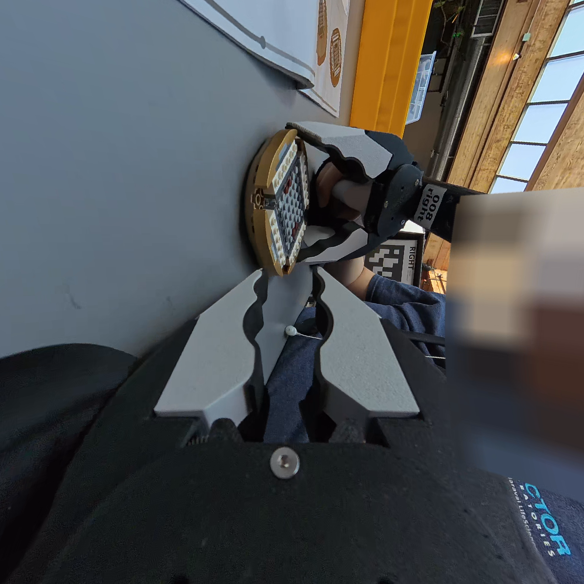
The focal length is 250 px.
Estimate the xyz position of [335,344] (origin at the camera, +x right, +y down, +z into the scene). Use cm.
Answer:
(1.5, 1.8, 8.3)

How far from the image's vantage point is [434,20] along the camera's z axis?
486.0 centimetres

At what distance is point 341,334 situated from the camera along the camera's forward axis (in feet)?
0.285

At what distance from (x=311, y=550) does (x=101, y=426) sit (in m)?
0.055

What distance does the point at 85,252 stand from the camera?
71 millimetres

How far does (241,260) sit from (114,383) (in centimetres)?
10.6

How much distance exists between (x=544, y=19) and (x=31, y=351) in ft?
25.527

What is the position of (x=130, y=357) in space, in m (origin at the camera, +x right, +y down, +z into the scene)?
(-0.053, 0.021, 0.081)

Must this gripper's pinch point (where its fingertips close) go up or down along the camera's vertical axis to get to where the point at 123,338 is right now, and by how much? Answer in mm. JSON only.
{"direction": "down", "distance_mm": 31}

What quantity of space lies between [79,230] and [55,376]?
0.039 metres

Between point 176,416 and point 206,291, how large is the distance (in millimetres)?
77

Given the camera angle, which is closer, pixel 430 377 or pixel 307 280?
pixel 430 377

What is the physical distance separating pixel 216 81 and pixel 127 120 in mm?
56

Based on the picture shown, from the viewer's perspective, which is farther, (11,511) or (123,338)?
(123,338)

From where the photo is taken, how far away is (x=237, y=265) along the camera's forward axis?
0.520ft

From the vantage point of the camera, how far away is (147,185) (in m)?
0.086

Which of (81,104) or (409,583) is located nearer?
(409,583)

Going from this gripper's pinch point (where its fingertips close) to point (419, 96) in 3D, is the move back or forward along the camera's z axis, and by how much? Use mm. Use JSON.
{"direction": "forward", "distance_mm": 1485}

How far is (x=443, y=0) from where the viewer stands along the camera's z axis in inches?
184.73

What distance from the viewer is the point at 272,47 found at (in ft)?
0.452

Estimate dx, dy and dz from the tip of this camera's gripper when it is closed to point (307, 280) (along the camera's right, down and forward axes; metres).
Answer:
(0.024, -0.004, 0.224)

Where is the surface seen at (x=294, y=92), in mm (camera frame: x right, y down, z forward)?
(2, -160, 196)

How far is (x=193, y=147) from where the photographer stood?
0.104 metres

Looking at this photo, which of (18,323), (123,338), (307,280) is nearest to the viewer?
(18,323)

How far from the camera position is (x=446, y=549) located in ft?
0.130

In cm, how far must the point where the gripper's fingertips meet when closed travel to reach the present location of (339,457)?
11.3

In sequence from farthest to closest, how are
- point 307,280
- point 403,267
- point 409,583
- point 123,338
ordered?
point 403,267
point 307,280
point 123,338
point 409,583
